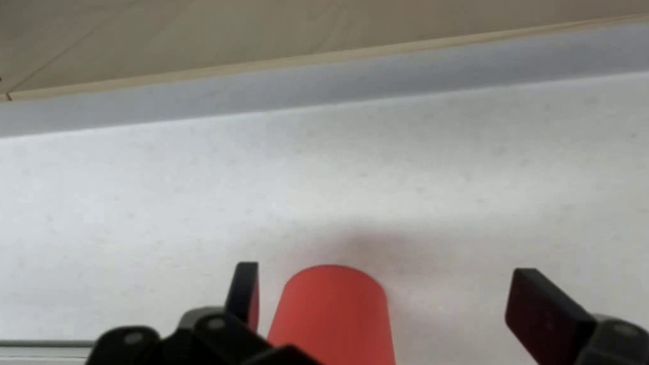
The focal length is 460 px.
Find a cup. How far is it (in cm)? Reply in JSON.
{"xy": [335, 317], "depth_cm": 20.7}
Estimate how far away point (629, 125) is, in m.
0.176
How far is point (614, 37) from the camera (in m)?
0.157
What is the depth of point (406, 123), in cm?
18.7
